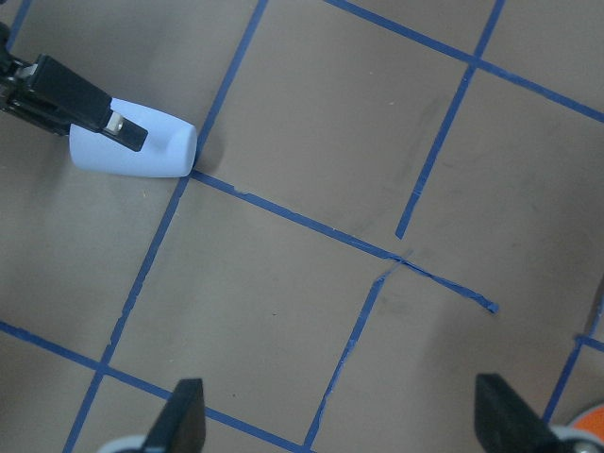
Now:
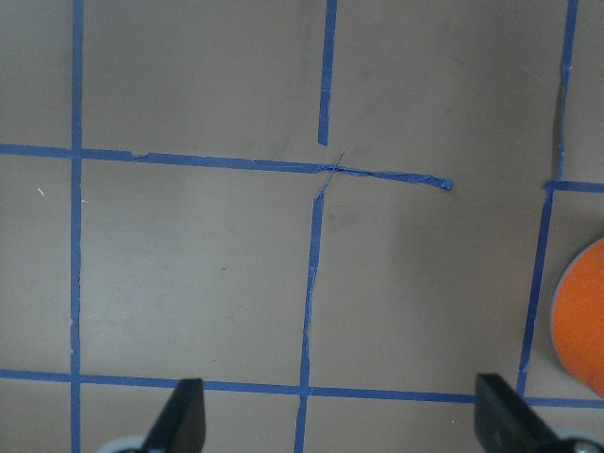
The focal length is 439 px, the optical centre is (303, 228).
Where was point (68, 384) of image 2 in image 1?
[93, 371]
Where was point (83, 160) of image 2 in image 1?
[190, 180]
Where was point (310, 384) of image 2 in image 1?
[312, 448]
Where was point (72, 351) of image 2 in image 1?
[109, 342]
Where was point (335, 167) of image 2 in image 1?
[402, 260]
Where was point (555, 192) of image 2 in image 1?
[583, 346]
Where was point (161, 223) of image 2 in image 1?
[236, 255]
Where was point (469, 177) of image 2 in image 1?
[513, 308]
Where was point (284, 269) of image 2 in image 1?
[327, 333]
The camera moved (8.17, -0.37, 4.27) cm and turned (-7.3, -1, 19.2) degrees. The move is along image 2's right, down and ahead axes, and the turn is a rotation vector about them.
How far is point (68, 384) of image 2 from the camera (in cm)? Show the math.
Match in image 1: (93, 371)
Lens distortion: small
Corrected for the turn = (93, 371) rotated by (7.3, 1, -19.2) degrees = (157, 368)
Disparity in x = 157 - 68 = 89 px
Pixels from centre = 157 - 303 = -146 px
Depth = (focal length · move right - pixels from centre · move ahead) / disparity = (439 · 8.17 - (-146) · 4.27) / 89 = (3586.63 - (-623.42)) / 89 = 4210.05 / 89 = 47.3 cm
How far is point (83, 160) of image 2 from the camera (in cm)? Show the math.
Match in image 1: (190, 180)
Lens distortion: small
Corrected for the turn = (190, 180) rotated by (7.3, 1, -19.2) degrees = (177, 163)
Disparity in x = 177 - 83 = 94 px
Pixels from centre = 177 - 303 = -126 px
Depth = (focal length · move right - pixels from centre · move ahead) / disparity = (439 · 8.17 - (-126) · 4.27) / 94 = (3586.63 - (-538.02)) / 94 = 4124.65 / 94 = 43.9 cm
